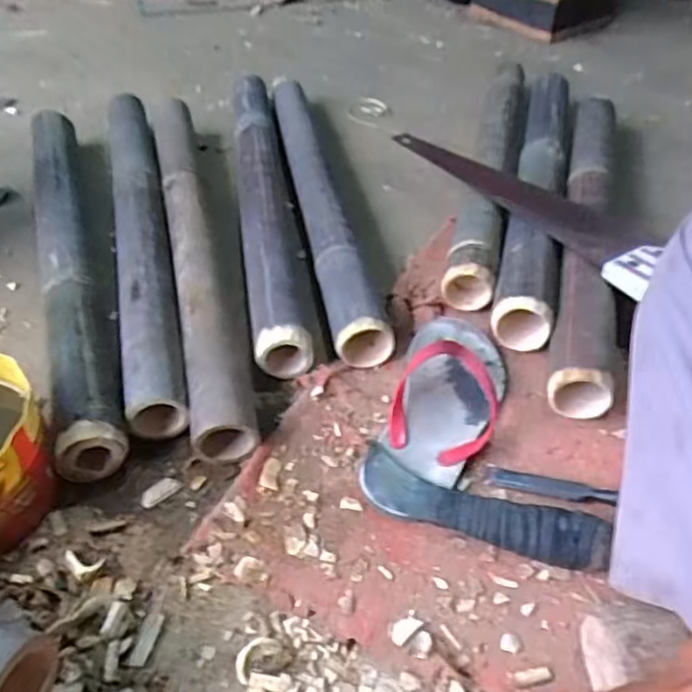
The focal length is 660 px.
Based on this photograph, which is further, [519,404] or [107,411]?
[519,404]

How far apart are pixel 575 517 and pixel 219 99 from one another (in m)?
0.928

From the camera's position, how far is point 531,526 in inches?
20.19

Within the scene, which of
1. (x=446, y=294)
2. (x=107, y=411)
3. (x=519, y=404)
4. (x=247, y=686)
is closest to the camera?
(x=247, y=686)

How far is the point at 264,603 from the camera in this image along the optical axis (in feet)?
1.646

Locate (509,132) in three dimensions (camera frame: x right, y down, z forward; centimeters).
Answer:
(23.4, -30.5, 94.8)

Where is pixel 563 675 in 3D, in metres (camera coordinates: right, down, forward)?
(0.150, 0.229, 0.461)

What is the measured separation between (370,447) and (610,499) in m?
0.202

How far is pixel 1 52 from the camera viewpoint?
125.3 centimetres

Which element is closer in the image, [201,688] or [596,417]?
[201,688]

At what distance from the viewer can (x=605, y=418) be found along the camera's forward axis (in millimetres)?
613

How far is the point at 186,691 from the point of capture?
458 mm

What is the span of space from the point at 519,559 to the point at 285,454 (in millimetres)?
212

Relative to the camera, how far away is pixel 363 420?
0.616 m

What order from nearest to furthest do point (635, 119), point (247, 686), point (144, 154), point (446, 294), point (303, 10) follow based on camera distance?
point (247, 686)
point (446, 294)
point (144, 154)
point (635, 119)
point (303, 10)

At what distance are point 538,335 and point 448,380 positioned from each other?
10.4 cm

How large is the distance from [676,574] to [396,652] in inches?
7.73

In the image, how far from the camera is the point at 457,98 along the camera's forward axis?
1.034 m

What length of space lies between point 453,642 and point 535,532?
0.103 metres

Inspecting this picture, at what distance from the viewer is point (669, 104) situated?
1074 millimetres

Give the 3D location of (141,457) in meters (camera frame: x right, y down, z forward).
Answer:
(-0.182, 0.100, 0.594)

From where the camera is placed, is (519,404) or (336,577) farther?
(519,404)

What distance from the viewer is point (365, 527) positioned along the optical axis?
541 millimetres
